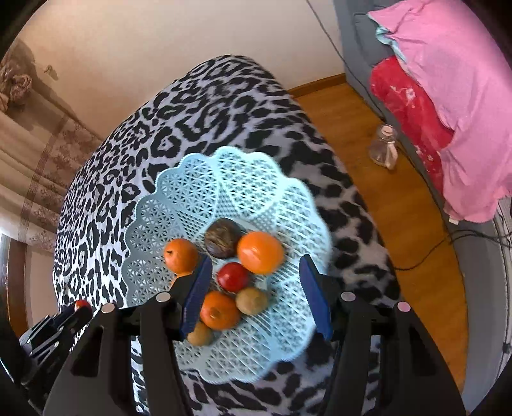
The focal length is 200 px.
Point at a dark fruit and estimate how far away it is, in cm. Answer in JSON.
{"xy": [223, 236], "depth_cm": 18.4}
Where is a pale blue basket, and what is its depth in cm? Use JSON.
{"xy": [233, 184], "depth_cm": 20.1}
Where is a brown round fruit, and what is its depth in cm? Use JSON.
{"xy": [251, 299], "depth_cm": 16.1}
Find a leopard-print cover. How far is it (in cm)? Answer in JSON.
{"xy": [228, 100], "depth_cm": 27.7}
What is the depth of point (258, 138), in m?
0.232
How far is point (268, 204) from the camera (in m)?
0.187
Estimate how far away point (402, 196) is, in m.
0.752
